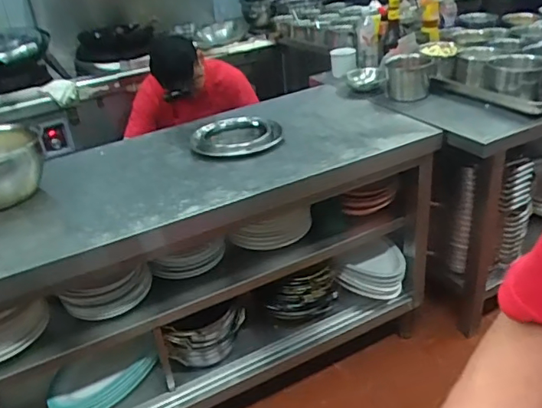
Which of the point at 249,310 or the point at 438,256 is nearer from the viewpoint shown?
the point at 249,310

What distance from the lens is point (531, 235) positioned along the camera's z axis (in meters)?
1.810

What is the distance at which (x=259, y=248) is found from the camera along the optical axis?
156.3 cm

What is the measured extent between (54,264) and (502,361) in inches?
40.99

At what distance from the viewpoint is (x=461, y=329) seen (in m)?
1.844

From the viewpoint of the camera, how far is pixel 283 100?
6.114 feet

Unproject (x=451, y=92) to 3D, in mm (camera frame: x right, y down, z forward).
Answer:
(577, -356, 1691)

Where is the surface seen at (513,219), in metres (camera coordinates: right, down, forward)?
(0.800, 0.052, 1.744)

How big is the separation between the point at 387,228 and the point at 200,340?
671 millimetres

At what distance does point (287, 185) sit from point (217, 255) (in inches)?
12.40

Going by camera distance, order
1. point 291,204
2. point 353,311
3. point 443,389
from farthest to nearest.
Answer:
1. point 353,311
2. point 443,389
3. point 291,204

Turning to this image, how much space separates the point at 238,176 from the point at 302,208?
0.639 ft

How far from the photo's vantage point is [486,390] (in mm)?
354

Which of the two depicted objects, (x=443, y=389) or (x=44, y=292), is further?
(x=443, y=389)

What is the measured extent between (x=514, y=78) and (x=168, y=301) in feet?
3.982

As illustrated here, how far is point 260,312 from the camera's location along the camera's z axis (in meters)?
1.597

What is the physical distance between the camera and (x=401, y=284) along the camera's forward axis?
5.616 ft

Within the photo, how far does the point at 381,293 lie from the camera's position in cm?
169.1

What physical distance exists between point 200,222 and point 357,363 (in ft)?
2.780

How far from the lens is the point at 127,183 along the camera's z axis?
1.458m

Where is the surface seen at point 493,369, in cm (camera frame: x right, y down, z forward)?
(15.2, 11.3, 36.1)

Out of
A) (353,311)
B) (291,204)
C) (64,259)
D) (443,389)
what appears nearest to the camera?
(64,259)

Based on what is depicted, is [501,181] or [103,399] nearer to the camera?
[103,399]
